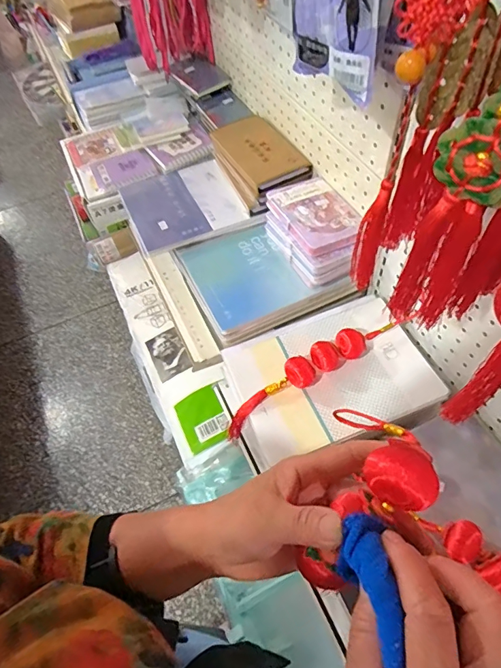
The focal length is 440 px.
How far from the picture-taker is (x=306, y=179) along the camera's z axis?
0.73 metres

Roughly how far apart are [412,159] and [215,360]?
0.43 metres

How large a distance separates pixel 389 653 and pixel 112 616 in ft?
0.55

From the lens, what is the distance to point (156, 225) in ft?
2.43

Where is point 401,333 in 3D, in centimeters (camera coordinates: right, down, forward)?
(21.6, 0.0, 62.5)

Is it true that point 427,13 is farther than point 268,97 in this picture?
No

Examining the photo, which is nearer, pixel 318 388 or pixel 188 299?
pixel 318 388

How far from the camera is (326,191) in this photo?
2.215 ft

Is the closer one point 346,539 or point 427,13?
point 346,539

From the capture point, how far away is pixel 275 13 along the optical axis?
51.5 centimetres

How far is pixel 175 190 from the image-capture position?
77.7cm

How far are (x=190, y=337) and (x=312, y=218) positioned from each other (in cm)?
26.8

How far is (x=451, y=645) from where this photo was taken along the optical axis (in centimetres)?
19.1

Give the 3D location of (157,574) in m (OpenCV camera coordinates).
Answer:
(-0.066, 0.171, 0.310)

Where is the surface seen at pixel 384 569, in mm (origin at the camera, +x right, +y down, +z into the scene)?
(65, 114, 212)

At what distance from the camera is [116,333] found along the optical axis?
1648 mm

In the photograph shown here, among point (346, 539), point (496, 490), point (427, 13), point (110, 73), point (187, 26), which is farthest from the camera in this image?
point (110, 73)

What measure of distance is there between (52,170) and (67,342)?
0.91 meters

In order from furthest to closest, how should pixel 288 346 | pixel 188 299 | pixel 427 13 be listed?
pixel 188 299 > pixel 288 346 > pixel 427 13

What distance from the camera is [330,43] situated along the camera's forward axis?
1.337 feet

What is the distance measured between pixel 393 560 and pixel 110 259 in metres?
1.02

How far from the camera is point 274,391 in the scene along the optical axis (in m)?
0.58

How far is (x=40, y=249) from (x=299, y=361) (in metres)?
1.66
